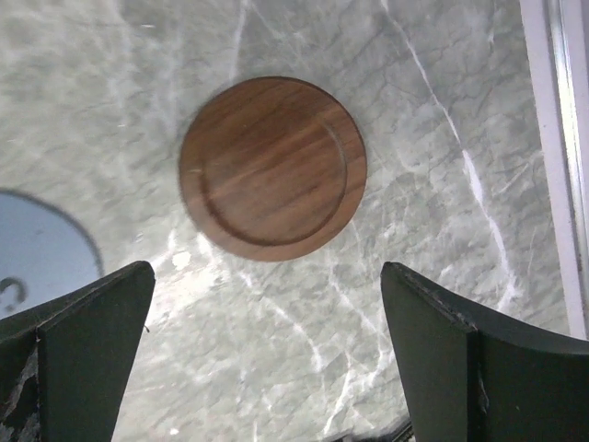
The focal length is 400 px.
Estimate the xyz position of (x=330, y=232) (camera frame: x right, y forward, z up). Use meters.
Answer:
(0.018, 0.205, -0.006)

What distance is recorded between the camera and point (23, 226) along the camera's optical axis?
0.613ft

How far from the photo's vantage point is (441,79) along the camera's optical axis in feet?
0.62

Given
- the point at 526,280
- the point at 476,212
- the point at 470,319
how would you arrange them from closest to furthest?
1. the point at 470,319
2. the point at 476,212
3. the point at 526,280

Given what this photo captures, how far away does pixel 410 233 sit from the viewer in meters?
0.22

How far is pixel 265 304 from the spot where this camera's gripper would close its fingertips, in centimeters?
8.0

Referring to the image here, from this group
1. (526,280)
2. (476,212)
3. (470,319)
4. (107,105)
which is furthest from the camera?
(526,280)

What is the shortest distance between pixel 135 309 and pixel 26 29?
126mm

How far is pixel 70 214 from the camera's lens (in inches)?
7.47

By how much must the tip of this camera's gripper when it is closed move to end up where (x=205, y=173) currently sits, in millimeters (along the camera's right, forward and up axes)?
(-31, 37, 40)

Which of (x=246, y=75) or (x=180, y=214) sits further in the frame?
(x=180, y=214)

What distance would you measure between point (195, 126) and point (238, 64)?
0.03m

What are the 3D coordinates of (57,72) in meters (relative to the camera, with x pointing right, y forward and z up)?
(-0.102, 0.166, 0.064)

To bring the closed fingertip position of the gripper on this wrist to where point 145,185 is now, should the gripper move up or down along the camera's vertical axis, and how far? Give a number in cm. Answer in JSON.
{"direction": "up", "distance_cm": 3.5}

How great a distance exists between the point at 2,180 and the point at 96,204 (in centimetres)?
4.3

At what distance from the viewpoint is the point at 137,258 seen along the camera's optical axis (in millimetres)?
203

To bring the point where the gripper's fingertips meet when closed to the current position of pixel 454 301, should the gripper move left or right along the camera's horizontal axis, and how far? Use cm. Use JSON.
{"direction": "right", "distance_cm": 5.0}

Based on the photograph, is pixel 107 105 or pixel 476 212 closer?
pixel 107 105

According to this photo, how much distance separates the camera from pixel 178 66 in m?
0.17

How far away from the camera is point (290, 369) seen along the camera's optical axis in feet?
0.80

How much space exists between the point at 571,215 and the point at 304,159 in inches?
6.78

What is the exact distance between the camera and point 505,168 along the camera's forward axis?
0.21 m

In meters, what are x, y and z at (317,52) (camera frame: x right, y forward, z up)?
(0.010, 0.178, 0.075)

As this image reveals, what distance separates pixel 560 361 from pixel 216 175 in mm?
157

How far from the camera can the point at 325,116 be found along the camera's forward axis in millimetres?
183

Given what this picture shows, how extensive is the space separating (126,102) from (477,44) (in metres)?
0.16

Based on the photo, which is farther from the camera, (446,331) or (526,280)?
(526,280)
